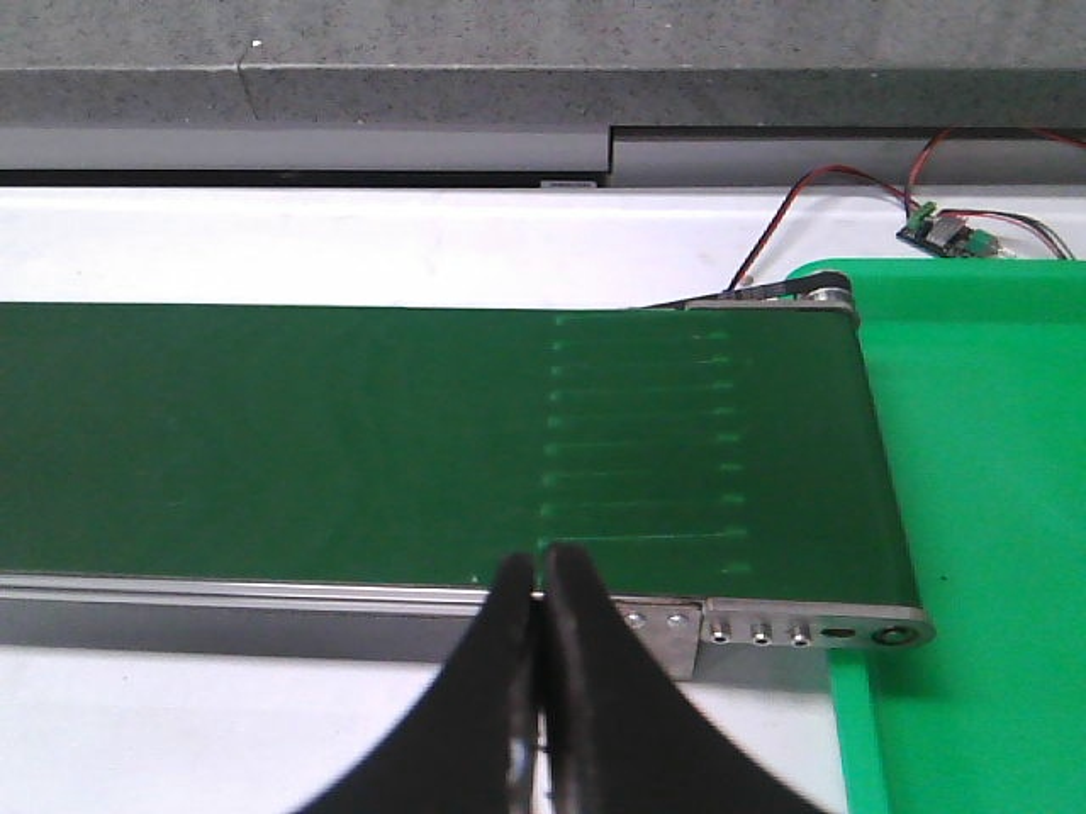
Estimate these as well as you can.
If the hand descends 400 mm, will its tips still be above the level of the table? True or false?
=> false
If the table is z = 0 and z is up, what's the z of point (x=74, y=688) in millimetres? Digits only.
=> 0
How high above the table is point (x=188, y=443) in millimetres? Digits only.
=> 68
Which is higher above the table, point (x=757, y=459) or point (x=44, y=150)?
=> point (x=757, y=459)
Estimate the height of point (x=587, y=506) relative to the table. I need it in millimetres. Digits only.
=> 67
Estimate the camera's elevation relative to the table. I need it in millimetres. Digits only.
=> 354
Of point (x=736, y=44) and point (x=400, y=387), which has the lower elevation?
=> point (x=400, y=387)
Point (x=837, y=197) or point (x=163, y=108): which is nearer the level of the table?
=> point (x=837, y=197)
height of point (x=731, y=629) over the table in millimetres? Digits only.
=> 59
